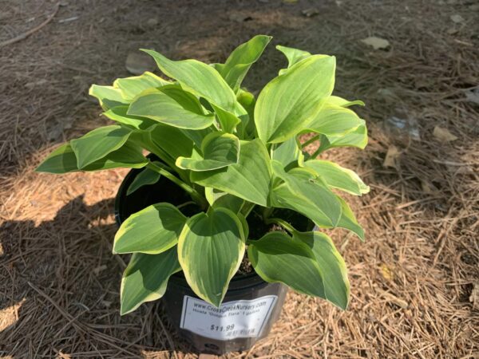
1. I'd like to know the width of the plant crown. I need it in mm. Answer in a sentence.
The real-world width of the plant crown is close to 240 millimeters.
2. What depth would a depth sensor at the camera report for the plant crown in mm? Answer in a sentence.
Relative to the camera, the plant crown sits at a depth of 380 millimeters.
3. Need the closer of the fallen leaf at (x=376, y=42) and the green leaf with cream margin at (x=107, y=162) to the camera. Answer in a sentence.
The nearer to the camera, of the fallen leaf at (x=376, y=42) and the green leaf with cream margin at (x=107, y=162), is the green leaf with cream margin.
